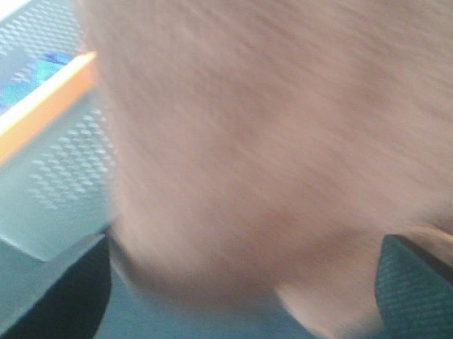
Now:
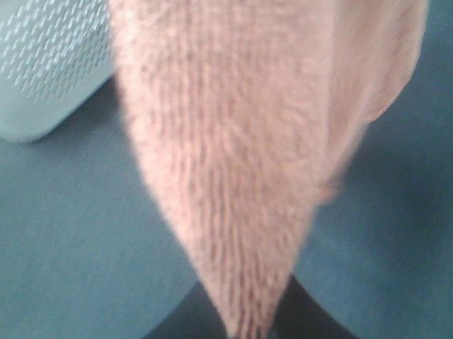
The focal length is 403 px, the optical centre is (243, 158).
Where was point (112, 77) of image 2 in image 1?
hidden
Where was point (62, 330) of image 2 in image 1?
out of view
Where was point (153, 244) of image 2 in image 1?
out of view
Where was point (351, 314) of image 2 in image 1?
out of view
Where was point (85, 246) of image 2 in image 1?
out of view
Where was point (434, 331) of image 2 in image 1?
out of view
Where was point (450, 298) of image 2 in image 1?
out of view
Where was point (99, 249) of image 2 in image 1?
out of view
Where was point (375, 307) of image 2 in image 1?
out of view
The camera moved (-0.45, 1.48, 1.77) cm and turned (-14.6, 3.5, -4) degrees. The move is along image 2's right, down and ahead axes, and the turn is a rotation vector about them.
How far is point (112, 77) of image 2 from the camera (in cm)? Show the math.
Same point in image 1: hidden, so can't triangulate
Estimated depth ≈ 42.8 cm
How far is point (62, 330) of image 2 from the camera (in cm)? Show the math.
Same point in image 1: out of view, so can't triangulate
Estimated depth ≈ 33.4 cm
